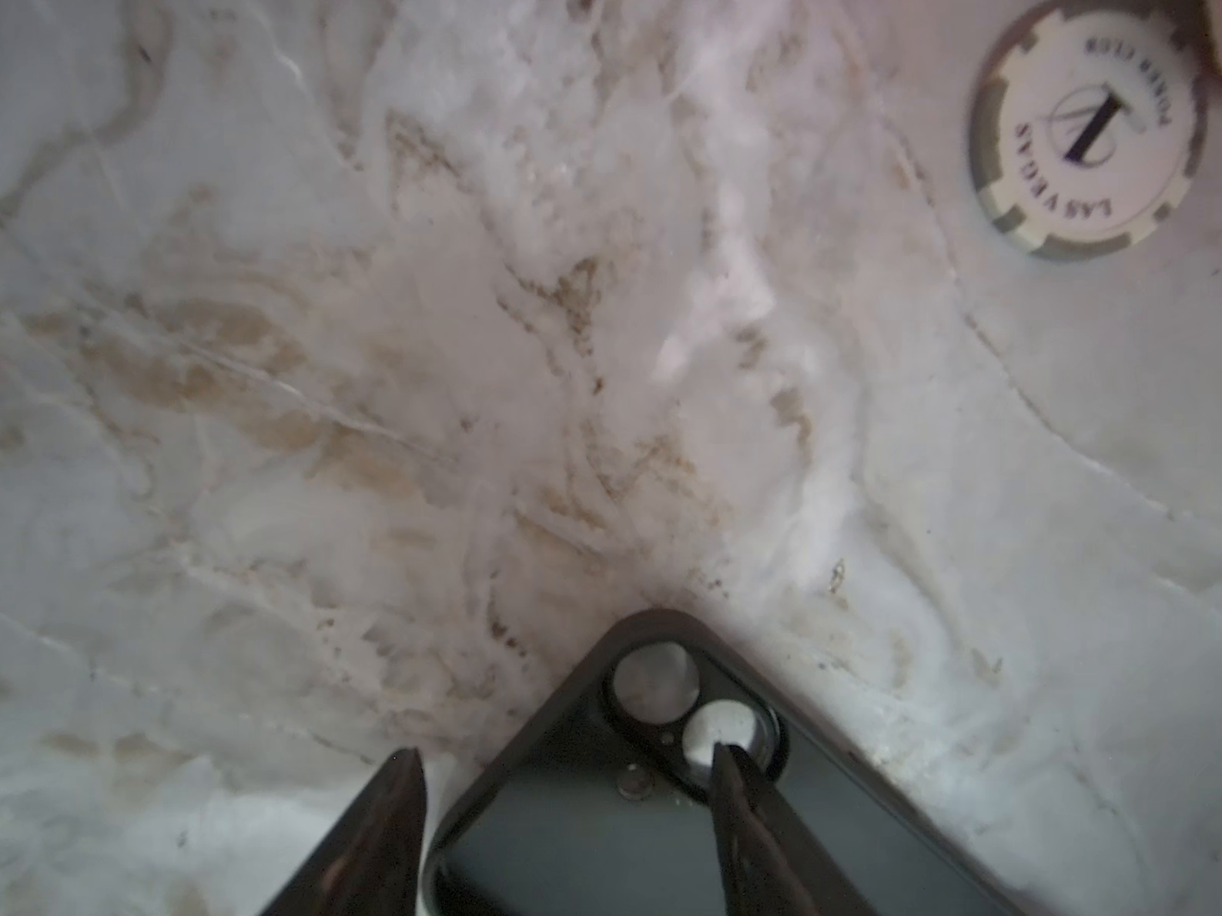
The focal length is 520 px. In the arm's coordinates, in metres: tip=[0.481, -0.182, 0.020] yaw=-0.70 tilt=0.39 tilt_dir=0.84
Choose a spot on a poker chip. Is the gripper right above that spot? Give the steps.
Poker chip: pixel (1086, 132)
Spot straight below the gripper: (566, 764)
Gap right in the image ≈ 0.090 m
Gap up in the image ≈ 0.107 m
Image right, in the arm's axes = (cos(yaw), sin(yaw)) = (cos(-0.70), sin(-0.70)) = (0.765, -0.644)
Image up, in the arm's axes = (-sin(yaw), cos(yaw)) = (0.644, 0.765)
Move = gap right * image right + gap up * image up = 0.090 * (0.765, -0.644) + 0.107 * (0.644, 0.765) = (0.138, 0.024) m
Target = tip + move = (0.481, -0.182) + (0.138, 0.024) = (0.619, -0.158) m
Length of the move = sqrt(0.138^2 + 0.024^2) = 0.140 m
Lined up (within 0.02 m)? 0.140 >= 0.02, so no
